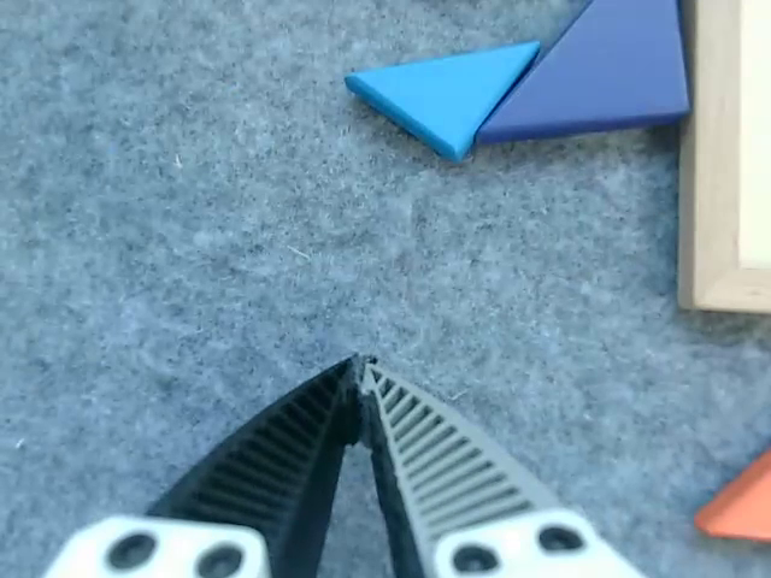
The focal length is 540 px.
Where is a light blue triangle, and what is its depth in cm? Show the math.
Position in the image: (446, 87)
Opposite edges: (441, 58), (459, 160)
Apparent span = sqrt((459 - 441)^2 + (160 - 58)^2) = 104 px
True span ≈ 2.4 cm
Distance = focal length * true span / apparent span = 540 * 2.4 / 104 = 12.5 cm
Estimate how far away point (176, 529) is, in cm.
7.4
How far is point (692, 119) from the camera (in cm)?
12.1
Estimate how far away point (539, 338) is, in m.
0.128
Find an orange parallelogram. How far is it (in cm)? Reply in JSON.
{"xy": [741, 505], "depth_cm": 11.3}
